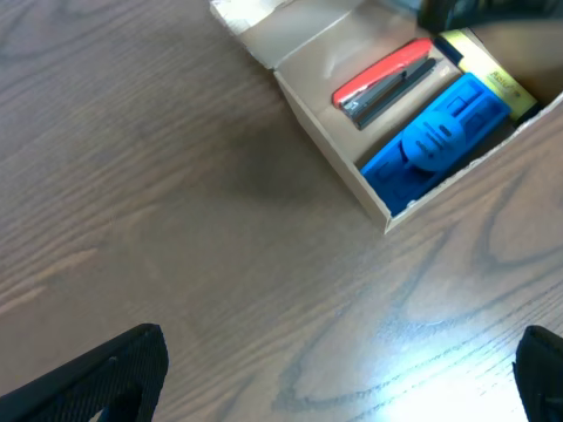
Query: The box @ (x=317, y=40): does the gripper go up or down in its camera picture to point straight at it?
Options: down | up
Result: up
Query: Do you need to move left to be aligned with the box @ (x=317, y=40)?
Options: No | Yes
Result: Yes
Query: What lateral offset separates the blue magnetic whiteboard duster @ (x=411, y=164) from the gripper's fingertips?
Options: 2.5 inches to the left | 2.5 inches to the right
Result: 2.5 inches to the right
Query: how far in front of the tool tip is the blue magnetic whiteboard duster @ (x=411, y=164), along the approach
Options: 5.2 inches | 9.3 inches | 2.9 inches
Result: 9.3 inches
